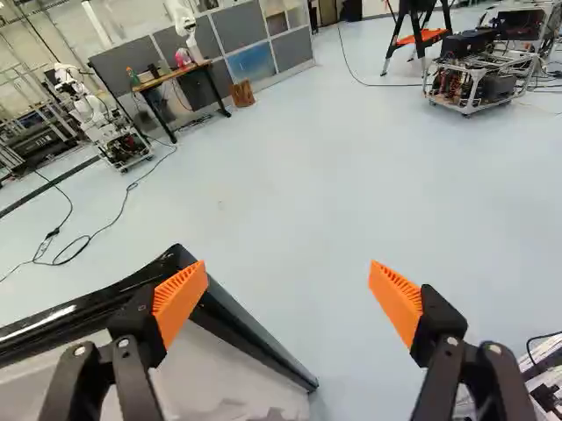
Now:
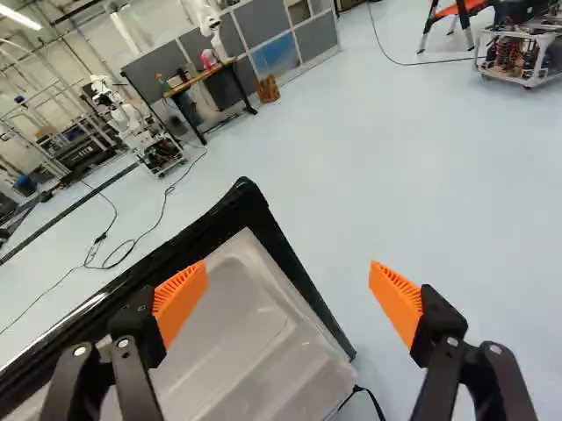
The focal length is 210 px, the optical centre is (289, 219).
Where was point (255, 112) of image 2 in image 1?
[229, 115]
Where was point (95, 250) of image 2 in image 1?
[46, 245]
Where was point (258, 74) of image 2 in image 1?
[234, 79]
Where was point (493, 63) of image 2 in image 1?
[438, 91]
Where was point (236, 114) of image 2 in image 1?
[209, 115]
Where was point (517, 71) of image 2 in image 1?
[456, 99]
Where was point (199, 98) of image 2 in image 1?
[171, 96]
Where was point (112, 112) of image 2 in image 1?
[75, 102]
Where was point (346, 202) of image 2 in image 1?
[304, 206]
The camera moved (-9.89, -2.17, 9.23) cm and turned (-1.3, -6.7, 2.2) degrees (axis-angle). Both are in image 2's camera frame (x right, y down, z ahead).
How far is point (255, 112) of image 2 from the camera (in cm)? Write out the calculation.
Same point in image 1: (229, 115)
Lens distortion: small
Without the rotation = (229, 115) rotated by (1.3, 6.7, -2.2) degrees = (250, 114)
Disparity in x = 250 - 255 = -5 px, too small to triangulate
Depth ≈ 321.9 cm
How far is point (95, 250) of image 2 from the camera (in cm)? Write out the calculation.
Same point in image 1: (46, 245)
Lens distortion: too large to triangulate
Depth ≈ 210.0 cm
